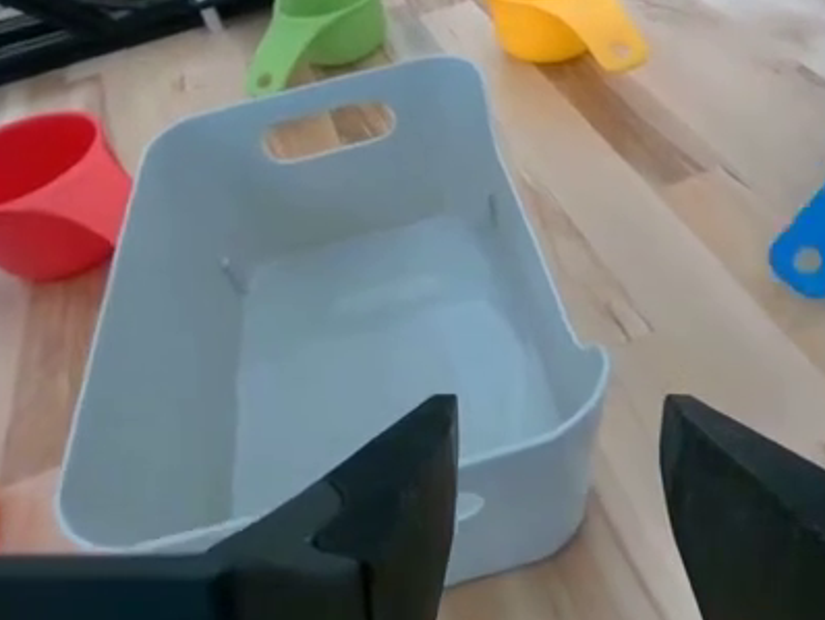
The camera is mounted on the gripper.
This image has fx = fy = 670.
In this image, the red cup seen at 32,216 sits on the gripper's left.
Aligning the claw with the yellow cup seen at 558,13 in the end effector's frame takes 0.7 inches to the right and 3.2 inches up.
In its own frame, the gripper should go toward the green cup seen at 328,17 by 4.9 inches to the left and 3.3 inches up.
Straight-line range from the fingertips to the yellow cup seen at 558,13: 13.1 inches.
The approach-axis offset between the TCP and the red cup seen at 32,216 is 8.3 inches.
